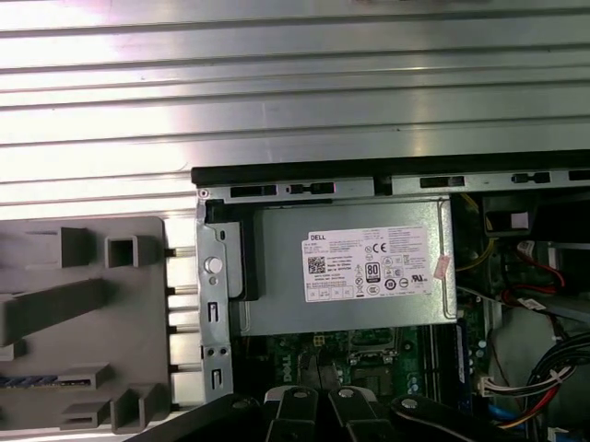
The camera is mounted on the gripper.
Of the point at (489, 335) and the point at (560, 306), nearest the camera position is the point at (560, 306).
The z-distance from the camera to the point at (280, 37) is 387 mm.
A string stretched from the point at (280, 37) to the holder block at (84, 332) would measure 369 mm.
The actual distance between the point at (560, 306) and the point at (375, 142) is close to 220 mm.
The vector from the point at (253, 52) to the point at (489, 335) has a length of 382 mm.
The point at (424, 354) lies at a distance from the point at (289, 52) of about 341 mm.
